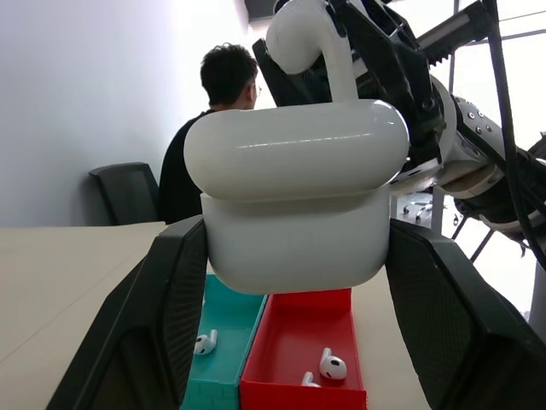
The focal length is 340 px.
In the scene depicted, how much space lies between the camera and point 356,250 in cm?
8.6

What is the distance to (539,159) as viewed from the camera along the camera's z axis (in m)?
0.27

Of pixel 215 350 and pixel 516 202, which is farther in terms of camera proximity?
pixel 215 350

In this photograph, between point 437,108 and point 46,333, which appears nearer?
point 437,108

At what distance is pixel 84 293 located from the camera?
19.13 inches

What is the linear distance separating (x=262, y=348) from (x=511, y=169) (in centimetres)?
25.2

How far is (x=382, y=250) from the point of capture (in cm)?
8.9

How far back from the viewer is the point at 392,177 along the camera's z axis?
0.08 metres

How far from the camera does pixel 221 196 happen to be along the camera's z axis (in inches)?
3.23

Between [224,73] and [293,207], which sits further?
[224,73]

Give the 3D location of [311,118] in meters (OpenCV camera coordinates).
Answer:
(0.009, -0.020, 0.077)

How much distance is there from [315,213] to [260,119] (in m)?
0.03

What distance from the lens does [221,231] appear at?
3.55 inches

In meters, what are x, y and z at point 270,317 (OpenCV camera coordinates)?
(-0.002, 0.117, 0.357)

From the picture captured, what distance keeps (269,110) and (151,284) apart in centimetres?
4.8

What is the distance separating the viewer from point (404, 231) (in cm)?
8.7

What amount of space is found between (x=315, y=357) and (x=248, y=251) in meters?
0.28
